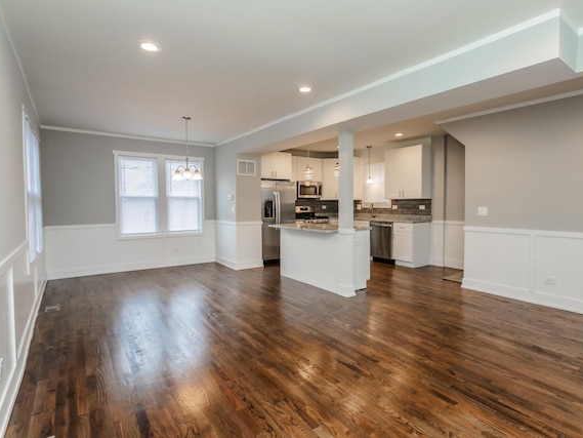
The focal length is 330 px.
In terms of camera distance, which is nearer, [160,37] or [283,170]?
[160,37]

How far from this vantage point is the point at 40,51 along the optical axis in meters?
2.91

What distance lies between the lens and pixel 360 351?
115 inches

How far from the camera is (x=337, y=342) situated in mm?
3125

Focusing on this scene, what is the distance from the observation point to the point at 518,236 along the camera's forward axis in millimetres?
4359

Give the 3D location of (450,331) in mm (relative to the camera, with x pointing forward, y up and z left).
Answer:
(3306, -1140, -1608)

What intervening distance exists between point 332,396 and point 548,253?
3566mm

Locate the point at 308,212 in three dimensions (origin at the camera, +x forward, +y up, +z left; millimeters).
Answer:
(7979, 146, -427)

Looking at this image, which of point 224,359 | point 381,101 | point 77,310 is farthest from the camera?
point 77,310

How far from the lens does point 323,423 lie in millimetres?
1992

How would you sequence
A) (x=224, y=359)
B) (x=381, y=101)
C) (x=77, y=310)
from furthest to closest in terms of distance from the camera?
(x=77, y=310)
(x=381, y=101)
(x=224, y=359)

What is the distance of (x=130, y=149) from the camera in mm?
6460

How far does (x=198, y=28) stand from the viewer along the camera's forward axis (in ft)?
8.17

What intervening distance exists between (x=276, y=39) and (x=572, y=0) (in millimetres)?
2022

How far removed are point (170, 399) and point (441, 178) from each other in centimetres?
610

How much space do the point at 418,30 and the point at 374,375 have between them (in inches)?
104

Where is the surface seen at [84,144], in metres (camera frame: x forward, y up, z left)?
(6.03, 1.33, 3.68)

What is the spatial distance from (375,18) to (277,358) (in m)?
2.75

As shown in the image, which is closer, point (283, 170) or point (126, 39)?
point (126, 39)

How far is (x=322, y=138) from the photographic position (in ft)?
16.6

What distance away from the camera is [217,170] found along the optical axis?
7.26 meters

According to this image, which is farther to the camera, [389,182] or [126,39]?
[389,182]

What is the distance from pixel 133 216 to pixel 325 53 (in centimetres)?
518
